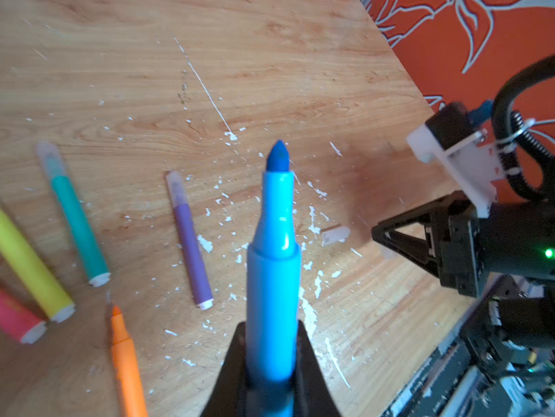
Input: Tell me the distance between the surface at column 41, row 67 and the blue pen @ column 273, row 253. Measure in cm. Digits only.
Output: 34.4
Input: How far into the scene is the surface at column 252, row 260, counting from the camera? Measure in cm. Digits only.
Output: 6.1
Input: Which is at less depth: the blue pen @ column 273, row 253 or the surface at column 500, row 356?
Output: blue pen @ column 273, row 253
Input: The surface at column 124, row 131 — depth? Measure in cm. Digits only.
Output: 24.9
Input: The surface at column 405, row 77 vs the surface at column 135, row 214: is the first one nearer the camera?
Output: Nope
